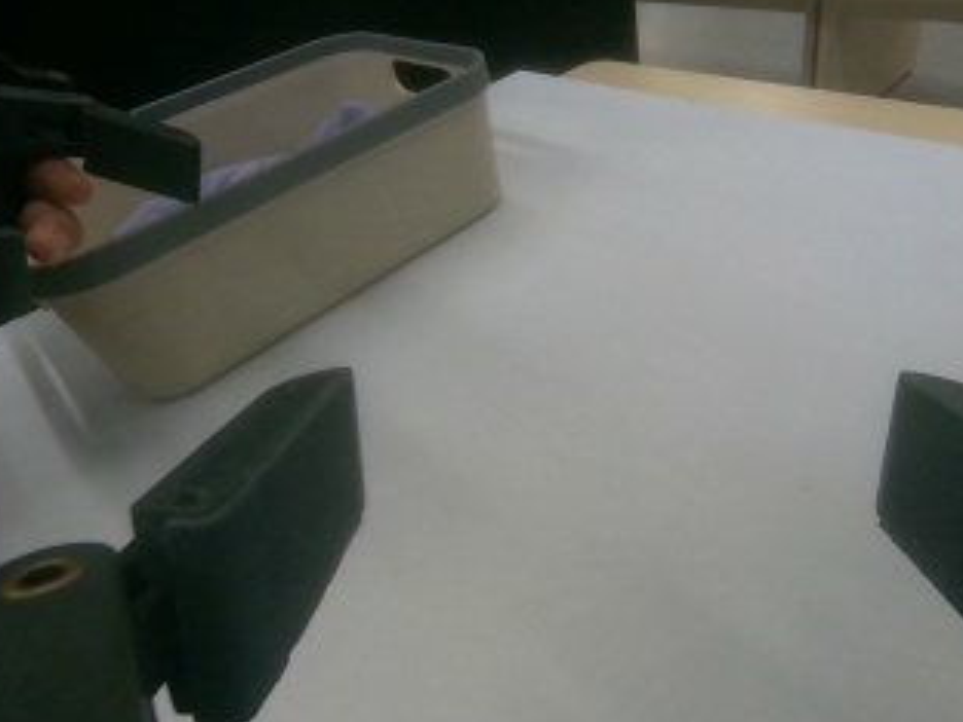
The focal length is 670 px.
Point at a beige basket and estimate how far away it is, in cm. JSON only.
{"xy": [180, 297], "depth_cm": 31.2}
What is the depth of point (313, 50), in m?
0.490
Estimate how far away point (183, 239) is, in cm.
30.0
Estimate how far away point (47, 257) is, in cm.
23.8
